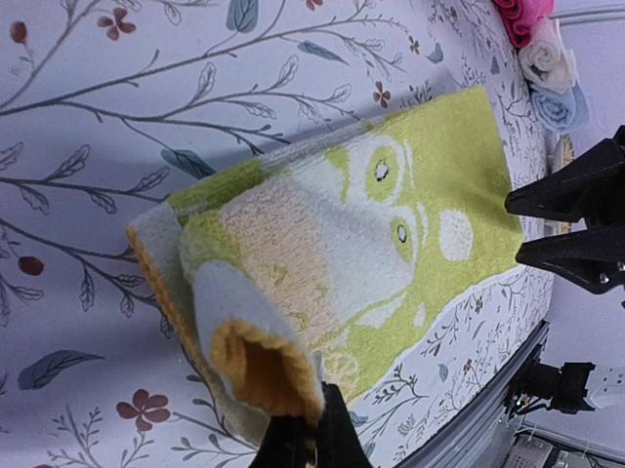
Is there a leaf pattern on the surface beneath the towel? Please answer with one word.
Yes
What's the remaining forward stroke to the point @ (527,14)?
287 mm
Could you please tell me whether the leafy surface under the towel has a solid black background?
No, its background is pale.
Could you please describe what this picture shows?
A gripper is holding up part of a folded yellow-green and white patterned towel on a pale surface printed with leaves and flowers, with another dark gripper at the right and rolled cloths in the top right corner.
Tell me how to nudge the arm so it's aiming right at the point @ (527,14).
right: 248 mm and up: 195 mm
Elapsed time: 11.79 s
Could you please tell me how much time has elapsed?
The elapsed time is 11.79 seconds.
